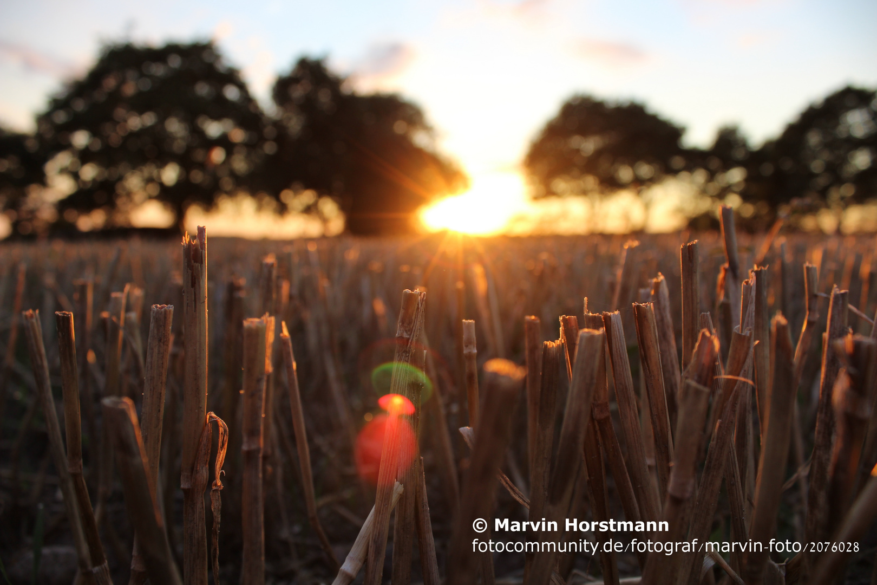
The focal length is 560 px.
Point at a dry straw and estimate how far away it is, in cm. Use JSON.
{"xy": [302, 446], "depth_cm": 33.6}
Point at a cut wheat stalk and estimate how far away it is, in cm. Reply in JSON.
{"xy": [823, 430], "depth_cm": 26.3}
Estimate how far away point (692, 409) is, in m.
0.231
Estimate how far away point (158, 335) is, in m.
0.260
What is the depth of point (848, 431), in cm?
22.7
